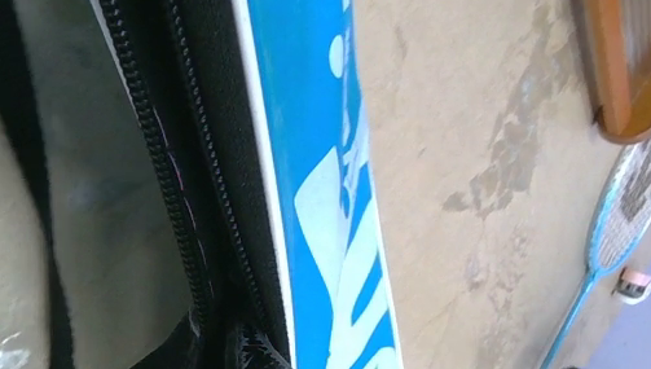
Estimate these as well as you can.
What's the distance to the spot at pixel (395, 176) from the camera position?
about 31.1 cm

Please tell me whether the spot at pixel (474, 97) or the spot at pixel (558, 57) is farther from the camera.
the spot at pixel (558, 57)

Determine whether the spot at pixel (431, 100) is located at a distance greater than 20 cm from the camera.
yep

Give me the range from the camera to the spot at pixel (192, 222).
about 10.8 cm

